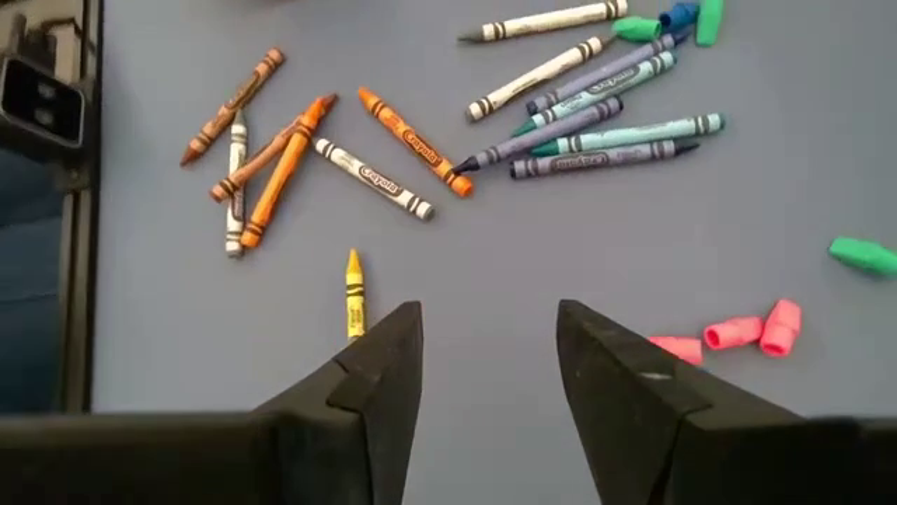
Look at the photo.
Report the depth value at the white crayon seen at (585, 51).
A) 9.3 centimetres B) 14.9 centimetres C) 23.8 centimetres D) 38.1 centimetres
C)
